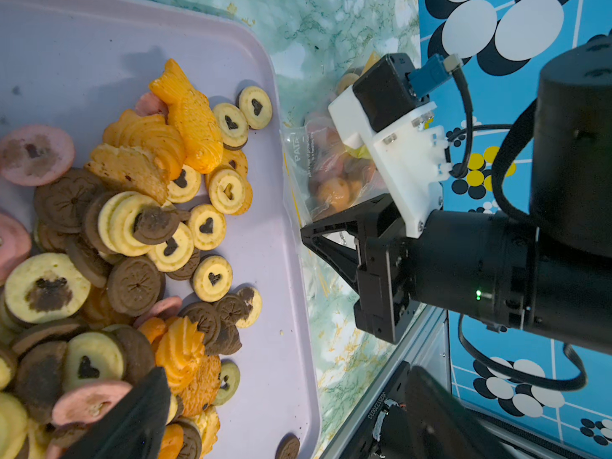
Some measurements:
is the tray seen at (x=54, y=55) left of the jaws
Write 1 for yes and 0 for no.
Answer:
1
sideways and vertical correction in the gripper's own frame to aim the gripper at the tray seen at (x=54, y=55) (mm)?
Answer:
left by 116 mm; up by 94 mm
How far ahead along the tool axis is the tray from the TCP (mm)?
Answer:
101 mm
